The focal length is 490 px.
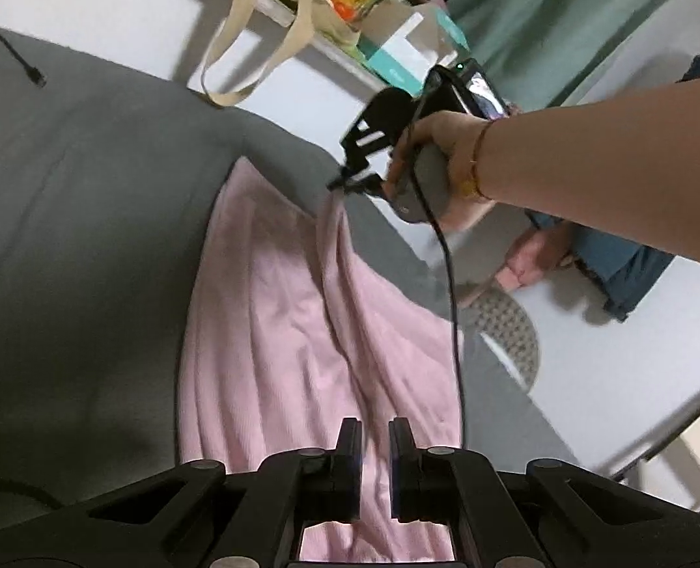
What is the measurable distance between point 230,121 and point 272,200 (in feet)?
0.564

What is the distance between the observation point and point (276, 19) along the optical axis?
567 millimetres

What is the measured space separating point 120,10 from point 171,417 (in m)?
0.458

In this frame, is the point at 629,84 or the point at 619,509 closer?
the point at 619,509

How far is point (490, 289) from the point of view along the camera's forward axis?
1.732 meters

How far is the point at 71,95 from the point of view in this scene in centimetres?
35.6

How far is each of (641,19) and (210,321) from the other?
4.866 feet

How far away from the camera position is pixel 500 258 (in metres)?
1.774

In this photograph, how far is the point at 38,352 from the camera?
19.1 centimetres

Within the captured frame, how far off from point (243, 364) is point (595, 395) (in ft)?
5.686

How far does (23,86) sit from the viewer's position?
1.018ft

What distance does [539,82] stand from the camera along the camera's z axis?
1263 millimetres

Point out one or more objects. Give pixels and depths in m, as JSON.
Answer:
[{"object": "grey bed", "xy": [20, 226], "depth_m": 0.229}]

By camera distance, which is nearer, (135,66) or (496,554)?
(496,554)

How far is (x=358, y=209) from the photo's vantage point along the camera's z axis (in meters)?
0.710

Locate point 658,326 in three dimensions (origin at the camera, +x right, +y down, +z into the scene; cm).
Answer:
(112.3, 14.1, 154.4)

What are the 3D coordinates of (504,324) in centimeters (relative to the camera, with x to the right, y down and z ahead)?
(56.7, 14.5, 175.0)

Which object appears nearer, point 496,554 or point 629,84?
point 496,554
